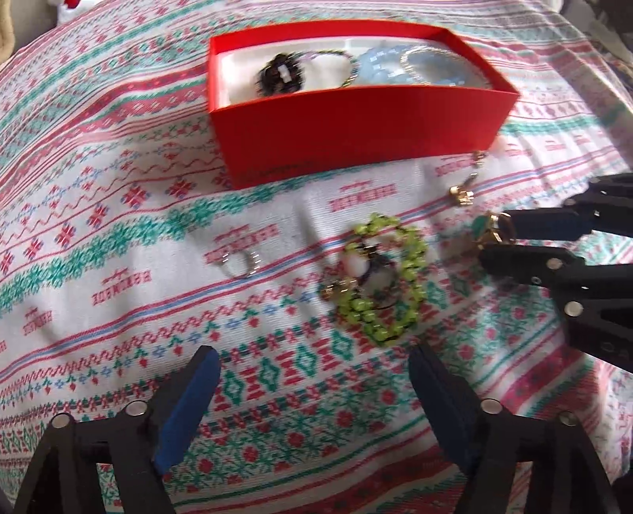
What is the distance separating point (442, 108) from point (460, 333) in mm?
129

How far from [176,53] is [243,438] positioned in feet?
1.064

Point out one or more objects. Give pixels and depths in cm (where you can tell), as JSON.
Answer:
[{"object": "silver ring", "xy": [239, 265]}, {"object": "red box", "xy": [356, 131], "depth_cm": 14.7}, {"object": "green bead bracelet", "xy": [379, 276]}]

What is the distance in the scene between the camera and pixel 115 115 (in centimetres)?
17.6

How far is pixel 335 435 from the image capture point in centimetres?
11.8

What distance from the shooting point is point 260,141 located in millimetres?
137

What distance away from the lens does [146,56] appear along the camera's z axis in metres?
0.202

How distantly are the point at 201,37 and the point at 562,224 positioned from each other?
0.348 meters

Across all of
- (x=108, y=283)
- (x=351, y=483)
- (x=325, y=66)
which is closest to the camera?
(x=351, y=483)

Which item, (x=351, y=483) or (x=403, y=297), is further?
(x=403, y=297)

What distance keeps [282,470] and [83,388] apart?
0.390 feet

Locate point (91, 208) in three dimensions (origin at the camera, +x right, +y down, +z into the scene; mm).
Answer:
(-150, -38, 146)

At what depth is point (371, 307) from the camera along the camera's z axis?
0.142 metres

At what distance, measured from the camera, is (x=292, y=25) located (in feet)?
0.494

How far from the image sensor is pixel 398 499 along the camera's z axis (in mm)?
102

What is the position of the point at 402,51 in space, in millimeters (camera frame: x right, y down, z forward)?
(65, -164, 169)

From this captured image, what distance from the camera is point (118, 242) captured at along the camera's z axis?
14.2 cm
